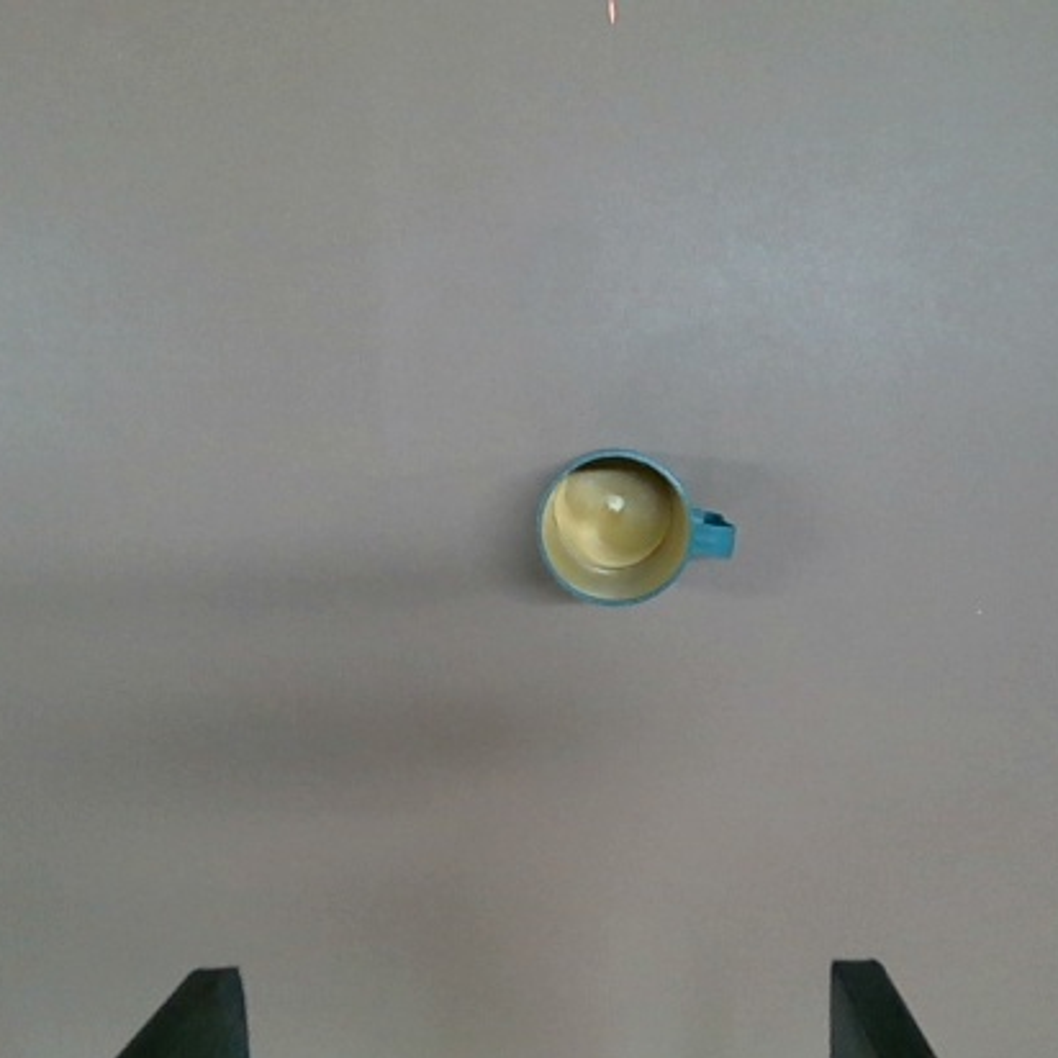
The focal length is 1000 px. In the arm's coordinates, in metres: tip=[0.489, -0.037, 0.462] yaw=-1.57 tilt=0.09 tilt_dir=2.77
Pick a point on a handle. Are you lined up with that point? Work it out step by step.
Handle: at (715, 537)
Going straight down, the gripper lands at: (604, 566)
Gap right in the image ≈ 0.065 m
Gap up in the image ≈ 0.021 m
Image right, in the arm's axes = (cos(yaw), sin(yaw)) = (cos(-1.57), sin(-1.57)) = (0.001, -1.000)
Image up, in the arm's axes = (-sin(yaw), cos(yaw)) = (1.000, 0.001)
Move = gap right × image right + gap up × image up = 0.065 × (0.001, -1.000) + 0.021 × (1.000, 0.001) = (0.021, -0.065) m
New position = tip + move = (0.489, -0.037) + (0.021, -0.065) = (0.510, -0.102) m
Length of the move = √(0.021² + (-0.065)²) = 0.068 m
Lined up (within 0.02 m)? 0.068 ≥ 0.02, so no
